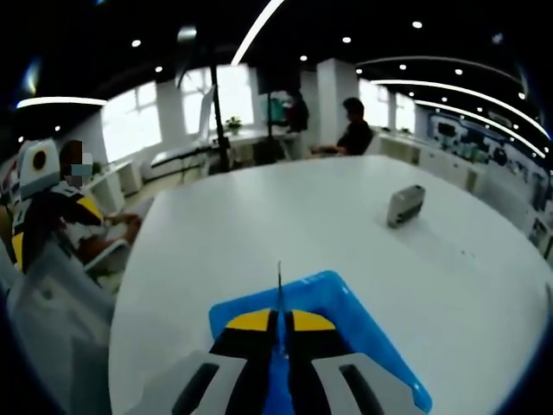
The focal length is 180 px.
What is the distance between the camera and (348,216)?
35.3 centimetres

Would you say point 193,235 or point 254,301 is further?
point 193,235

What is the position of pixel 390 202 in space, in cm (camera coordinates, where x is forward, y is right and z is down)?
(29.9, 21.1, -3.6)

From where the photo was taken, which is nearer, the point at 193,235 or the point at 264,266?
the point at 264,266

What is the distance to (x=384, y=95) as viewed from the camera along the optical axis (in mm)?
3933

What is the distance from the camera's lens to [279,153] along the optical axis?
88.56 inches

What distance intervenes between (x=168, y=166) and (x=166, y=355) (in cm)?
433.4

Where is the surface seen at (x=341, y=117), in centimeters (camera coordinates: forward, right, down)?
(322.4, 130.5, -218.2)

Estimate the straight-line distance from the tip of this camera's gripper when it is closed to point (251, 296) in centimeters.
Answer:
3.7

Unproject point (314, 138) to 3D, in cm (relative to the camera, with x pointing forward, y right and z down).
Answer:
(417.6, 86.7, -205.9)

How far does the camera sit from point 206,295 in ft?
0.681

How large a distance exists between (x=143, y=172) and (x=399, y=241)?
4619mm

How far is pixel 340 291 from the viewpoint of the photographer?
152 millimetres

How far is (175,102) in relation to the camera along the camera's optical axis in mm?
2831

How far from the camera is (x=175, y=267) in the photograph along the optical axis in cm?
24.9

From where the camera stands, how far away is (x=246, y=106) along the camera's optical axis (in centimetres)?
343.7

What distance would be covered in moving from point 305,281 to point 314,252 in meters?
0.115

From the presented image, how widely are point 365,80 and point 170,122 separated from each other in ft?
16.840

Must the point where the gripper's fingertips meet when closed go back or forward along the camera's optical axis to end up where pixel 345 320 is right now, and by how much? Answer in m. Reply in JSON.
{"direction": "forward", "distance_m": 0.021}

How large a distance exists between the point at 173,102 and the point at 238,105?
4.876ft

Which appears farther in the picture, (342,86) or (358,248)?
(342,86)

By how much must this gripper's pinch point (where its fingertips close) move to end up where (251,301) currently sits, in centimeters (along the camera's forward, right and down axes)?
(2.2, -2.8, 0.7)

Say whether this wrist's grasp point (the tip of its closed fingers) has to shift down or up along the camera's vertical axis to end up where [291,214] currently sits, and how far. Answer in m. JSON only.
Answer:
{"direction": "up", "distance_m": 0.075}

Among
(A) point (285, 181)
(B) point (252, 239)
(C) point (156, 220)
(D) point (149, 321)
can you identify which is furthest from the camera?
(A) point (285, 181)

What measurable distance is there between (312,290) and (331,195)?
0.319m

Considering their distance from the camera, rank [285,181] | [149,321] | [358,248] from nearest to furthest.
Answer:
[149,321] < [358,248] < [285,181]

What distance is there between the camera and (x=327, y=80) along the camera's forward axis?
2.950 m
